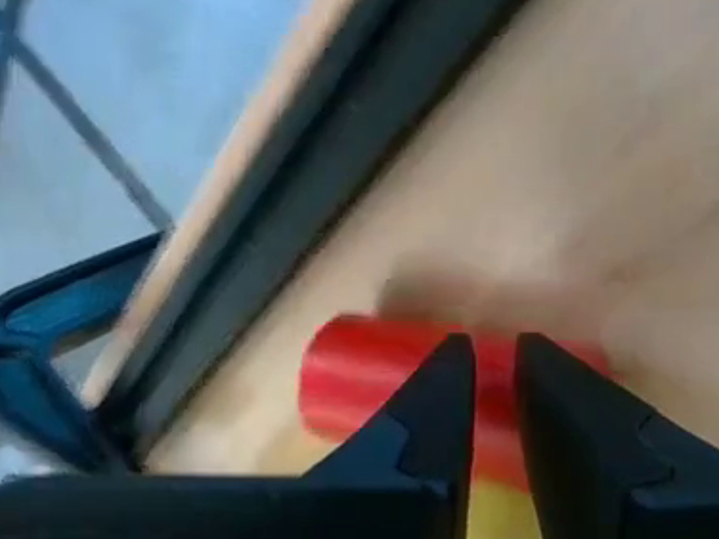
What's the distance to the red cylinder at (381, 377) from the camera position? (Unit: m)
0.122 m.

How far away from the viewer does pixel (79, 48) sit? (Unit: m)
1.391 m.

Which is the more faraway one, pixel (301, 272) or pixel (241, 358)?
Pixel (241, 358).

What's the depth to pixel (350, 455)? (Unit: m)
0.065 m.

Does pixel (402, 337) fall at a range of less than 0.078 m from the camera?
Nope.

